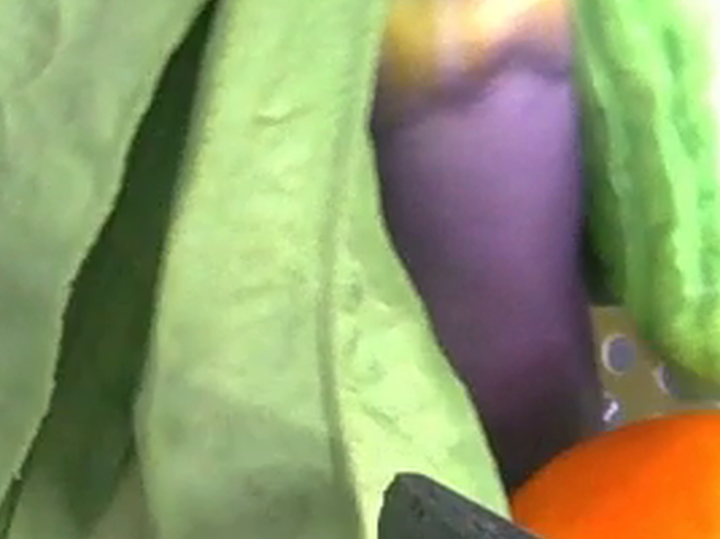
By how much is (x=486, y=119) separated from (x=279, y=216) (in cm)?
5.6

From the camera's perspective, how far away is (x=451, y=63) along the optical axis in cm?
18.0

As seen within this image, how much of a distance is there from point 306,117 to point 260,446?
4.1 cm

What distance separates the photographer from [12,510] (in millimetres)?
149

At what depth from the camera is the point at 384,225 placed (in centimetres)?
19.7

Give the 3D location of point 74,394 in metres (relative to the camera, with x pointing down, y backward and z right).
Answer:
(0.016, -0.148, -0.037)

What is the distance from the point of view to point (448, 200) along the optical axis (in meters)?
0.194

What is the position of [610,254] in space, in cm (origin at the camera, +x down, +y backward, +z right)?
(-0.2, -21.1, 4.0)

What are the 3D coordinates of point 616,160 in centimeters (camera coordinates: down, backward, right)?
(-1.7, -19.9, 3.8)

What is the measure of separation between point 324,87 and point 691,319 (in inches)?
3.59

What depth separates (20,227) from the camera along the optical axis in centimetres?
13.5

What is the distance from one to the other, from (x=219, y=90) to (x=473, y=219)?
0.243 ft

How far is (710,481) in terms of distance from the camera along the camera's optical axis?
0.639 ft

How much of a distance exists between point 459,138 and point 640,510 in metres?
0.063

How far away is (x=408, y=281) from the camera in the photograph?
0.184 meters

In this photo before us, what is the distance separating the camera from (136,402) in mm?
140

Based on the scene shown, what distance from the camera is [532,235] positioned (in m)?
0.202
